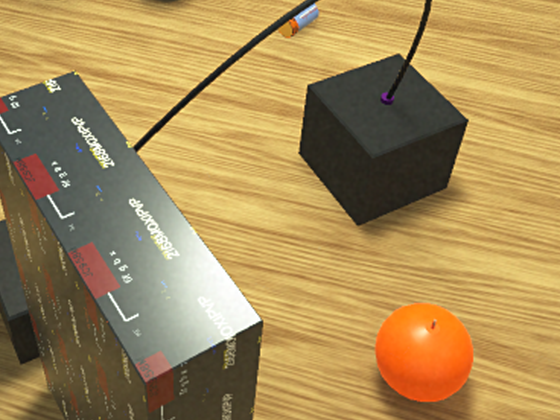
Input: In this image, which is closer: the box at (130,327) or the spot at (448,81)? Answer in a sentence.
Output: That would be the box at (130,327).
Input: In this image, which is closer: the spot at (238,117) or the spot at (72,332)? Answer in a sentence.
Output: That would be the spot at (72,332).
Input: In this image, which is closer: the spot at (222,330) or the spot at (417,78)? Answer in a sentence.
Output: That would be the spot at (222,330).
Input: Please report the distance between the lens and the spot at (372,102). Answer in a sentence.
Output: It's 77 cm away.
Input: how far apart the spot at (222,330) and the box at (130,327)
Answer in a sentence.
Output: My estimate is 4 cm.
Input: Distance of the spot at (343,125) relative to the spot at (417,78)? Tell me briefly.
Output: Approximately 10 cm.
